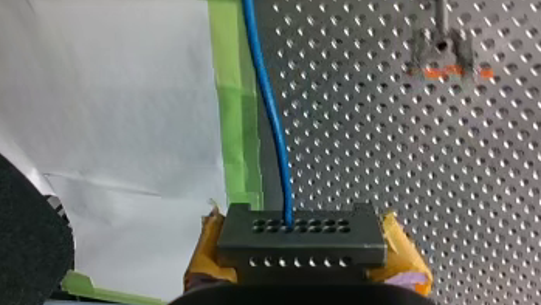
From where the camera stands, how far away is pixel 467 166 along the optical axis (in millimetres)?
430

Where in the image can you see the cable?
[268,109]

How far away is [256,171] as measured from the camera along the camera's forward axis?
50.0 cm

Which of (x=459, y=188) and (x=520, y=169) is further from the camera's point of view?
(x=459, y=188)

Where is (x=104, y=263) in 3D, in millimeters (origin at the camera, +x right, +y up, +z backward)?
(-238, -161, -681)

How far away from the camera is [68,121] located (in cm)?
55.4

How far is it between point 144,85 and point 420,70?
27.3 cm

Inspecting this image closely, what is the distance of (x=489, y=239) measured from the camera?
46.2 centimetres

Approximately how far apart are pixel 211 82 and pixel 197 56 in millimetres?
28

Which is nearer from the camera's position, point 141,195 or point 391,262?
point 391,262

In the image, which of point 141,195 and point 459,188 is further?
point 141,195

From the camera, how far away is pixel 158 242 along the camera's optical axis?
617 millimetres

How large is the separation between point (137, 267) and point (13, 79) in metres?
0.29

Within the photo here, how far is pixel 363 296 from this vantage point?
0.08 m

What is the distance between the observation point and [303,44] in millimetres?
410

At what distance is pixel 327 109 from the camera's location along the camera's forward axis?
17.18 inches

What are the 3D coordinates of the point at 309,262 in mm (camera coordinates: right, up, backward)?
(10, -27, -114)

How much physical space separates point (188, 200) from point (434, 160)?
0.937ft
